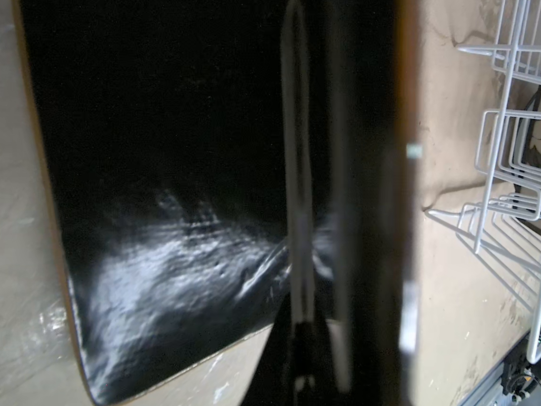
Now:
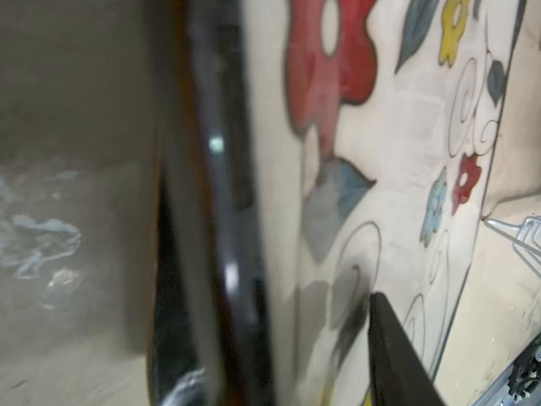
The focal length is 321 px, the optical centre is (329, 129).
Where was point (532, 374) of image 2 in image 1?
[526, 372]
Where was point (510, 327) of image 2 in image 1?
[488, 321]
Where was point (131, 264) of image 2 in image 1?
[36, 256]
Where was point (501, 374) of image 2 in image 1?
[489, 372]
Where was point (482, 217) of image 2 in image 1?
[423, 208]
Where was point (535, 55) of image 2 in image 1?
[450, 53]
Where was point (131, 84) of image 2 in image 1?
[18, 102]
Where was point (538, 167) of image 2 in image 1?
[483, 157]
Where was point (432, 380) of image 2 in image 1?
on the gripper
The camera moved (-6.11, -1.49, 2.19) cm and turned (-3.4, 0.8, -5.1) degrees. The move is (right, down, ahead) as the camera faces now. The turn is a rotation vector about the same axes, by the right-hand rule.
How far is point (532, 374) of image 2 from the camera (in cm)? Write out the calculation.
Same point in image 1: (526, 372)
Lens distortion: small, but non-square pixels can throw off triangulation
Depth ~ 59.9 cm
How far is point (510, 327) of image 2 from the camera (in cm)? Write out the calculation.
Same point in image 1: (488, 321)
Lens distortion: small, but non-square pixels can throw off triangulation
Depth ~ 46.9 cm
